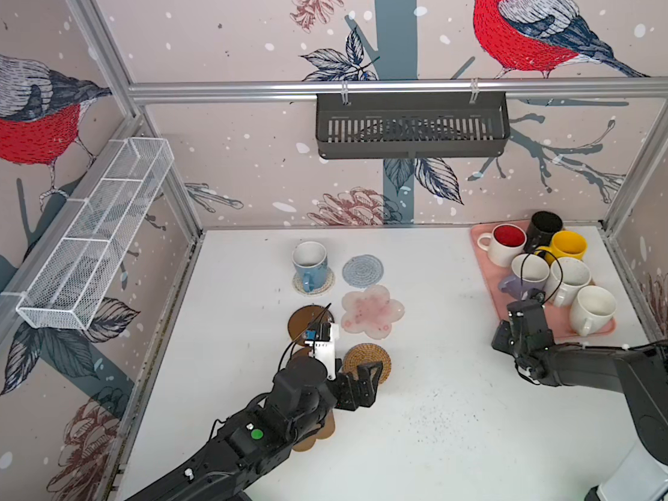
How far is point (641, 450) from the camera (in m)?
0.538
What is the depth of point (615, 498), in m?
0.628
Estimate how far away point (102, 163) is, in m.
0.860
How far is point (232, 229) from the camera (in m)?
1.260
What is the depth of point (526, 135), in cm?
106.4
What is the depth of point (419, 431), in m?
0.869
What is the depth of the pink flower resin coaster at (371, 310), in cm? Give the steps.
Opposite edges: (342, 302), (400, 317)
True size ≈ 14.8 cm
Size in the image = √((400 − 342)² + (317 − 302)²) = 60 px
Focal length ≈ 440 px
Distance = focal length × true size / size in the image = 440 × 14.8 / 60 = 108.5 cm
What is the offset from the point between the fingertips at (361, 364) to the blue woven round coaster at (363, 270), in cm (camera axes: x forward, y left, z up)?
33.2, 0.8, 16.7
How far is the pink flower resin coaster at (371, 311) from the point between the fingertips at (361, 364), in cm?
26.7
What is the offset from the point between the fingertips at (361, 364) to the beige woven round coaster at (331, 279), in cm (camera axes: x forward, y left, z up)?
32.4, 9.1, 14.4
